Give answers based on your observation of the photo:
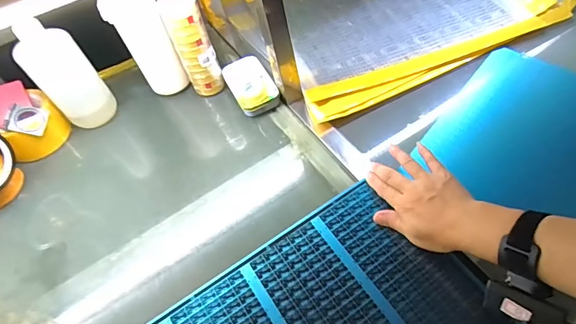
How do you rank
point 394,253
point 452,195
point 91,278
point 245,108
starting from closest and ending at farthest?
point 452,195, point 394,253, point 91,278, point 245,108

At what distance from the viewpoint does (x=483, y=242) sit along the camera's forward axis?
1.240 ft

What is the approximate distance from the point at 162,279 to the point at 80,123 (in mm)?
304

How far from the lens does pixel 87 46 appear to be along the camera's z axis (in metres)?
0.623

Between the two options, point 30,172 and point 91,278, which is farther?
point 30,172

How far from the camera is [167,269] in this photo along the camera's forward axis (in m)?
0.527

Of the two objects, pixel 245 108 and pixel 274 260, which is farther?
pixel 245 108

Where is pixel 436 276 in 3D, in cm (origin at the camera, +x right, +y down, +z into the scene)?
(17.2, 13.1, 45.1)

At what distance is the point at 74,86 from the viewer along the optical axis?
2.108 feet

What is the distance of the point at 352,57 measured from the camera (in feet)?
2.223

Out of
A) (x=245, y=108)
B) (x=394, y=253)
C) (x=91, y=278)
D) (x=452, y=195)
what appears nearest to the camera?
(x=452, y=195)

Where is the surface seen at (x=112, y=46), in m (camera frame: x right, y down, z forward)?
(-0.253, -0.170, 0.640)

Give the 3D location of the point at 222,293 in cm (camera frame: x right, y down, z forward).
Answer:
(-7.2, 15.1, 48.7)

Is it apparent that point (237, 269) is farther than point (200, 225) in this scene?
No

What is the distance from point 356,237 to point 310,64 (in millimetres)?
322

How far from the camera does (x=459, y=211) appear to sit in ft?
1.358

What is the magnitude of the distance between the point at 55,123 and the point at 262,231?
14.66 inches

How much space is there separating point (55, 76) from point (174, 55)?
16.0 cm

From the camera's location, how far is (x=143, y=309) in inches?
19.89

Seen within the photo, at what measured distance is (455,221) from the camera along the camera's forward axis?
1.353 ft

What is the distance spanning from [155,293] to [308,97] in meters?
0.337

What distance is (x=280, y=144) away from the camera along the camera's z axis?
1.996 feet

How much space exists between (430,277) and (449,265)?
0.027 m
